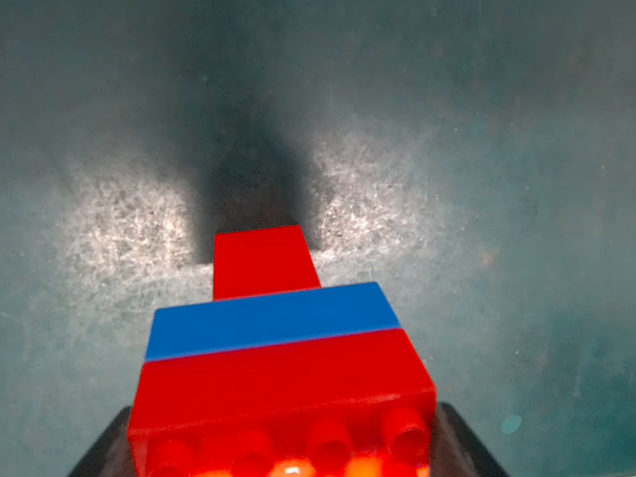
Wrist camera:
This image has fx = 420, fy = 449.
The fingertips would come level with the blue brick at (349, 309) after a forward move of 1.7 centimeters.
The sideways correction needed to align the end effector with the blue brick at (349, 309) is 1.6 centimeters to the right.
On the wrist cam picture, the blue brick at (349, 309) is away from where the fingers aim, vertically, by 2.1 centimeters up.
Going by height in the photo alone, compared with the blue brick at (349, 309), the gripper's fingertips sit lower.
